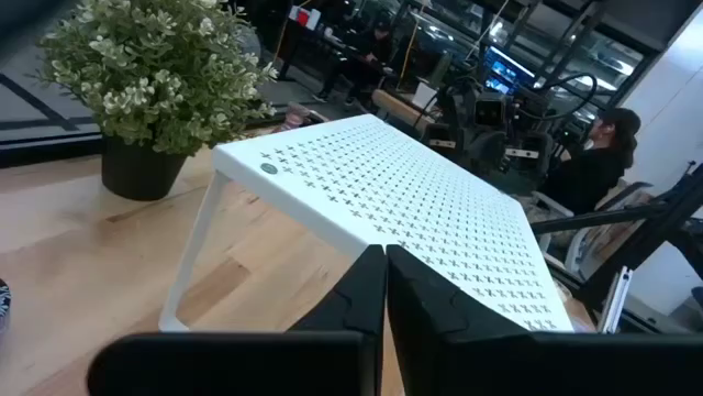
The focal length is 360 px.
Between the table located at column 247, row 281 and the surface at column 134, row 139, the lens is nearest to the surface at column 134, row 139.
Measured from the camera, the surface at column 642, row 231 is 23.8 inches away.
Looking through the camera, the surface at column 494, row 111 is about 20.3 inches away.
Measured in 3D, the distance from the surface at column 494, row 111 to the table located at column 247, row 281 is 16.2 inches.
